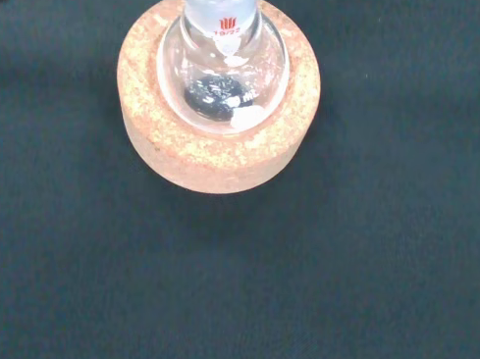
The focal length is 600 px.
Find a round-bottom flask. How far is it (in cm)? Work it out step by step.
Position in the image: (222, 61)
Opposite edges: (160, 44), (284, 44)
Apparent size = 284 − 160 = 124 px
True size ≈ 4.5 cm
Depth = focal length × true size ÷ apparent size = 600 × 4.5 ÷ 124 = 21.8 cm
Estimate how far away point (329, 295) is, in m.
0.24
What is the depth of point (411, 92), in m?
0.27
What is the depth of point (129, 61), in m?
0.22
